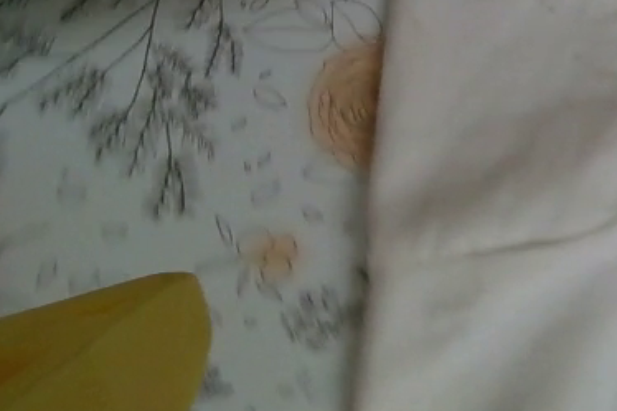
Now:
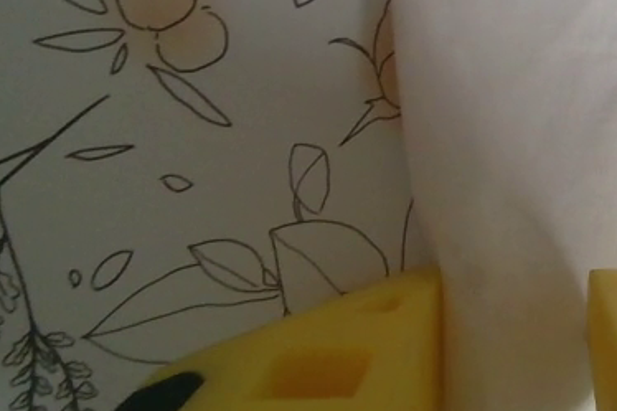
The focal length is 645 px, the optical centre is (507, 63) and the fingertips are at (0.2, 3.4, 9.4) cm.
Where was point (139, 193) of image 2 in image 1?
out of view
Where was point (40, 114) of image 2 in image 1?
out of view
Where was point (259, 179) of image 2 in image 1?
out of view
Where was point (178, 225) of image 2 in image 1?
out of view
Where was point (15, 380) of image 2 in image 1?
[210, 41]
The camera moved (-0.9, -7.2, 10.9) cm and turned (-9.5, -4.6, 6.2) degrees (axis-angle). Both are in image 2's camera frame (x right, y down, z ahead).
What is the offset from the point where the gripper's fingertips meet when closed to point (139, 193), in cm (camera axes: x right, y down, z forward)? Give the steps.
Match in image 1: out of view, so can't triangulate
Estimated depth: about 8.8 cm
Right of the camera = (x - centre x) * depth / focal length = (139 - 507) * 8.8 / 645 = -5.0 cm
Down from the camera = (y - centre y) * depth / focal length = (193 - 63) * 8.8 / 645 = 1.8 cm
From the fingertips = (right, down, depth) - fingertips = (-5.0, 1.8, 8.8) - (0.2, 3.4, 9.4) = (-5.2, -1.6, -0.6) cm
Would closing now pinch that exact spot? no
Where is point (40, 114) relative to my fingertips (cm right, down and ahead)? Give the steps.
Match in image 1: out of view, so can't triangulate
Estimated depth: about 8.6 cm
Right of the camera = (x - centre x) * depth / focal length = (40 - 507) * 8.6 / 645 = -6.2 cm
Down from the camera = (y - centre y) * depth / focal length = (114 - 63) * 8.6 / 645 = 0.7 cm
From the fingertips = (right, down, depth) - fingertips = (-6.2, 0.7, 8.6) - (0.2, 3.4, 9.4) = (-6.4, -2.7, -0.8) cm
Would closing now pinch that exact spot? no
